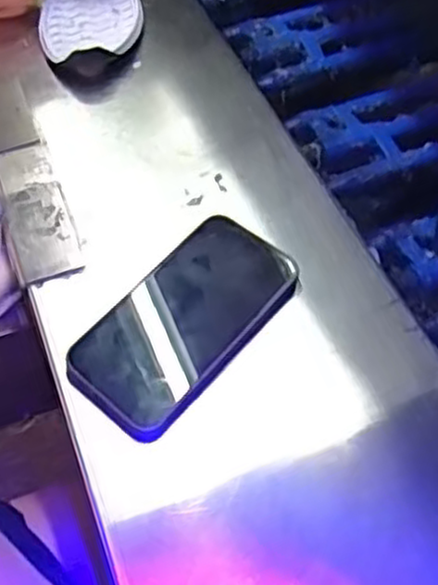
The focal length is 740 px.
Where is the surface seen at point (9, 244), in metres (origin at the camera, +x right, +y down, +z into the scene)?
(-0.158, -0.036, 0.545)

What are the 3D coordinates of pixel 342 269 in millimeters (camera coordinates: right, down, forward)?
(87, -18, 547)

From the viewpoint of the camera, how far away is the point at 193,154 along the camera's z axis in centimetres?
60.5

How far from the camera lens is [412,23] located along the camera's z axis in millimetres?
788

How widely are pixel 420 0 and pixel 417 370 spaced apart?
47.2cm

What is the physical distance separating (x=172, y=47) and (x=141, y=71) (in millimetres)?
47

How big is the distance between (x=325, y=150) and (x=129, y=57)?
7.83 inches

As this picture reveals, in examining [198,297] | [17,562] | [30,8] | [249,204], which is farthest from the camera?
[30,8]

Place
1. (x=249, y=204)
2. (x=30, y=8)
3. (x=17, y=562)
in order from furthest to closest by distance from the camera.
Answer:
(x=30, y=8) → (x=249, y=204) → (x=17, y=562)

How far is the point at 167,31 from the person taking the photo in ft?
2.277

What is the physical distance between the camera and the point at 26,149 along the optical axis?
59.8cm

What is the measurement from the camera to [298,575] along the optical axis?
1.767 ft

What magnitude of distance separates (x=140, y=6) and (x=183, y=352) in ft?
1.266

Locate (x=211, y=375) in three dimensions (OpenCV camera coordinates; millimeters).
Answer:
(-6, 52, 493)

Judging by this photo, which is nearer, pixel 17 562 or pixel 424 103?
pixel 17 562

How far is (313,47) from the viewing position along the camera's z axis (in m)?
0.740

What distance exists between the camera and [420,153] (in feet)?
2.183

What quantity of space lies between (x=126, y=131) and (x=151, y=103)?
0.134ft

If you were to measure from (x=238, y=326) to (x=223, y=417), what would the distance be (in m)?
0.088

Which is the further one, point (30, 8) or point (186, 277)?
point (30, 8)

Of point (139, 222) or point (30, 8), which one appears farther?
point (30, 8)

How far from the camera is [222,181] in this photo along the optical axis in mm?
593

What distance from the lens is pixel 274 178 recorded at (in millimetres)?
597
